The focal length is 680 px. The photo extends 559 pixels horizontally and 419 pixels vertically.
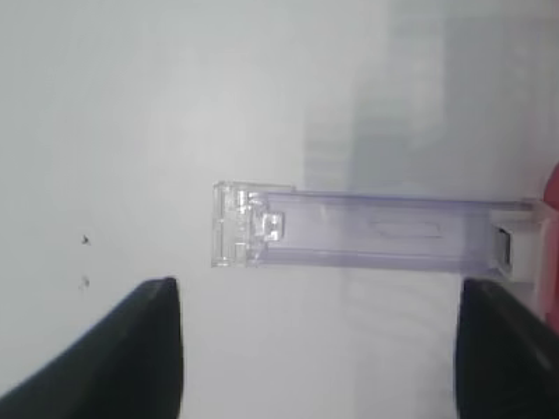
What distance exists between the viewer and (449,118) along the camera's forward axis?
30.4 cm

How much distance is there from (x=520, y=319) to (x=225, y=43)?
23.5 cm

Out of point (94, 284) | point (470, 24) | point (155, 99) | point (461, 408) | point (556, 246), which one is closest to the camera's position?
point (461, 408)

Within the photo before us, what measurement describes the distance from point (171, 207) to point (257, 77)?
0.242 feet

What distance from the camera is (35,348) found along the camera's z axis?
1.139 ft

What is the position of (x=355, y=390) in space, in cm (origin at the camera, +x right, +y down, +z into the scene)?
(3.7, 8.6, 33.5)

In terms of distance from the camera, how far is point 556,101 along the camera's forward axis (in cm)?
29.8

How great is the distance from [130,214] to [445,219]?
14.7 cm

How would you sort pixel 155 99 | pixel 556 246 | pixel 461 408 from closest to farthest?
1. pixel 461 408
2. pixel 556 246
3. pixel 155 99

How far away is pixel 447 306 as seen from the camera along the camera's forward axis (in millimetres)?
322

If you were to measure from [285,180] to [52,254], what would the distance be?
0.117 meters

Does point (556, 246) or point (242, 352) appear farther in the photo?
point (242, 352)

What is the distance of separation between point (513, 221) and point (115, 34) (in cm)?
19.7

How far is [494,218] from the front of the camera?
0.308m

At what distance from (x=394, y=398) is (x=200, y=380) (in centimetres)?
9.3

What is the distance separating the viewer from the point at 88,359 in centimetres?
9.2

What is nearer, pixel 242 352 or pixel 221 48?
pixel 221 48

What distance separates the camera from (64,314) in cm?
34.2

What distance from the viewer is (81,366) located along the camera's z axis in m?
0.090

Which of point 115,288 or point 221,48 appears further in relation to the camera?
point 115,288

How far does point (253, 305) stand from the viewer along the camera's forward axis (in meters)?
0.332

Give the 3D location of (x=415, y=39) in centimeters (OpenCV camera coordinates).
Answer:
(6.1, -7.6, 29.9)

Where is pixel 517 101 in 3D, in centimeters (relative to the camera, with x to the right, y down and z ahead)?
(10.7, -4.8, 29.9)
